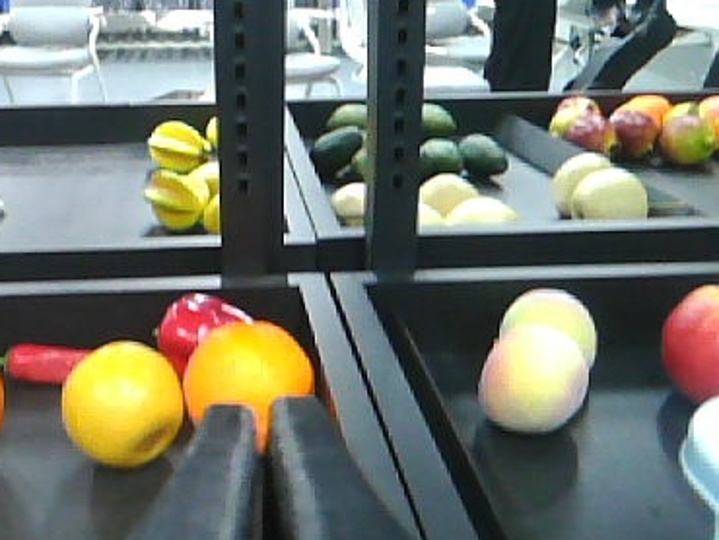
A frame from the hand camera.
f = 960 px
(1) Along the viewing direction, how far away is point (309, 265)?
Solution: ~36.4 inches.
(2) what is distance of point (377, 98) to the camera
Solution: ~31.4 inches.
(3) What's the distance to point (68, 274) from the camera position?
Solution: ~35.3 inches.
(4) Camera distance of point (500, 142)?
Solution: ~63.7 inches.
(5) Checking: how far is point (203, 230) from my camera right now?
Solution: ~45.6 inches.
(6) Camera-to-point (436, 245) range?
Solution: ~36.7 inches.
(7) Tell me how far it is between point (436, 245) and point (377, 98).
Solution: ~7.5 inches.
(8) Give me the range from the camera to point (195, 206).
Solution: ~44.5 inches.
